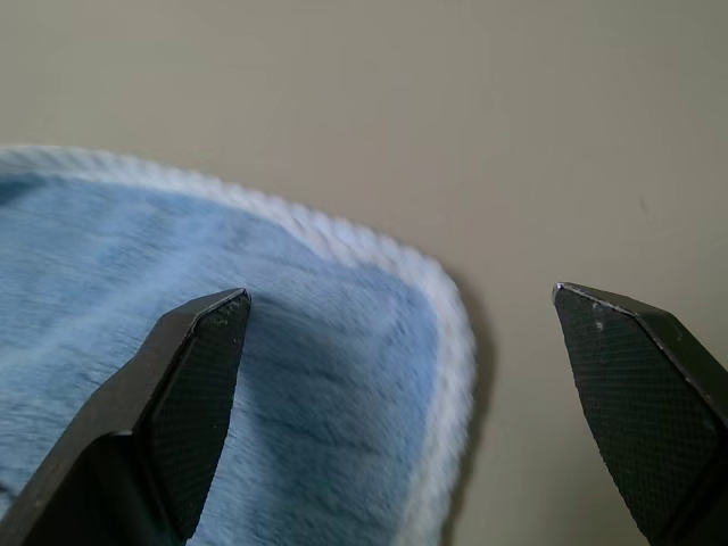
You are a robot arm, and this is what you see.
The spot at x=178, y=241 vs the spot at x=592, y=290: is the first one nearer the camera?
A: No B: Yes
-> A
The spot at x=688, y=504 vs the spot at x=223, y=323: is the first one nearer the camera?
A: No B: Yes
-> B
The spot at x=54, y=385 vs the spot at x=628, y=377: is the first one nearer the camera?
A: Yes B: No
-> B
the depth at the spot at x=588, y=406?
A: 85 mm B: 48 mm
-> A
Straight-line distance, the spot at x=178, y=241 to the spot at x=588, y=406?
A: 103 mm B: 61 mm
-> A
